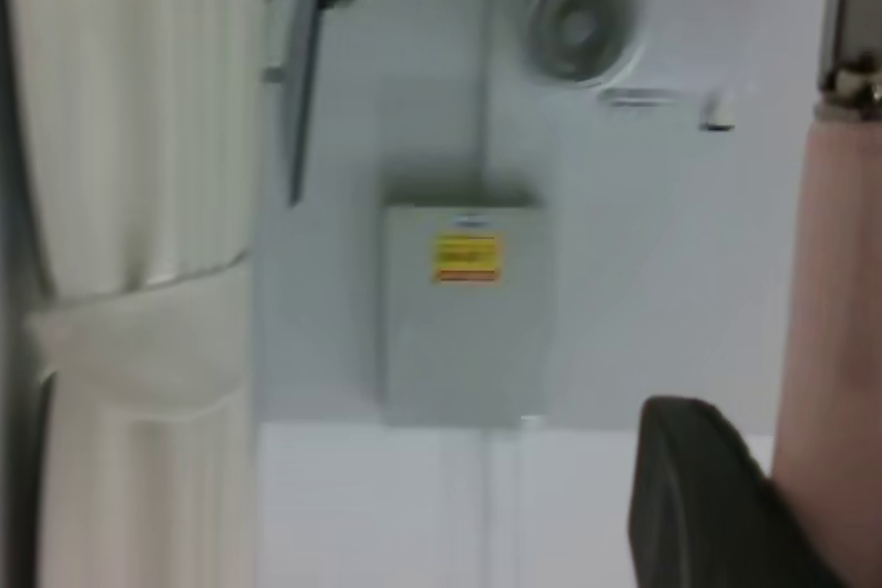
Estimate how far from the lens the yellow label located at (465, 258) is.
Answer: 119.4 inches
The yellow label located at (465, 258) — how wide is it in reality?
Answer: 7.6 inches
